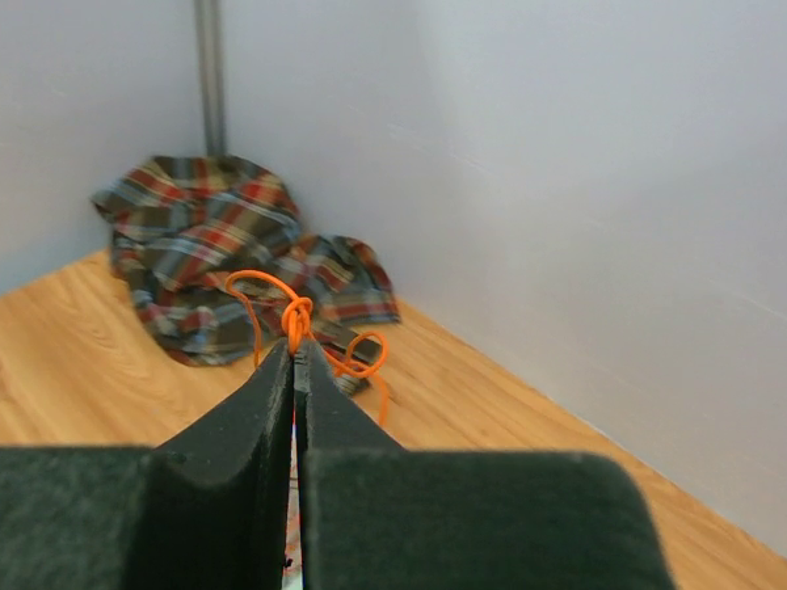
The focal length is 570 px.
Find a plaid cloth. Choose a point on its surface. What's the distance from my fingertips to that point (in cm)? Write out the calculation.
Where the fingertips would meet: at (298, 354), depth ≈ 14.9 cm
Plaid cloth: at (201, 214), depth ≈ 78.3 cm
Forward = object depth − fingertip depth = 78.3 − 14.9 = 63.4 cm
Right of the fingertips ≈ -16.1 cm
Down from the fingertips ≈ -11.0 cm
Total distance = √(forward² + right² + down²) = √(63.4² + (-16.1)² + (-11.0)²) = 66.3 cm
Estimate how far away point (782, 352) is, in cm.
46.2
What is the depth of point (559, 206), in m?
0.546
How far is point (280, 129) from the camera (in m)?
0.799
